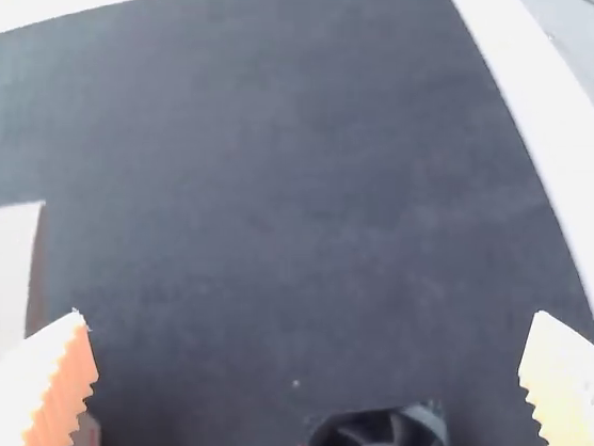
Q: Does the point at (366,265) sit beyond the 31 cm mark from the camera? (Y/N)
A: Y
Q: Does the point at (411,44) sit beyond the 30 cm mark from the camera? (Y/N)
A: Y
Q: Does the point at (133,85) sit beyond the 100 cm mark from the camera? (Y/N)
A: N
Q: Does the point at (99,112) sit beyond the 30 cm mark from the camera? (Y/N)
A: Y
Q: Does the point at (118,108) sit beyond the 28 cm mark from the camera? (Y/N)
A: Y
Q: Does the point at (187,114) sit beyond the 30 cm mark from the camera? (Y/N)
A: Y
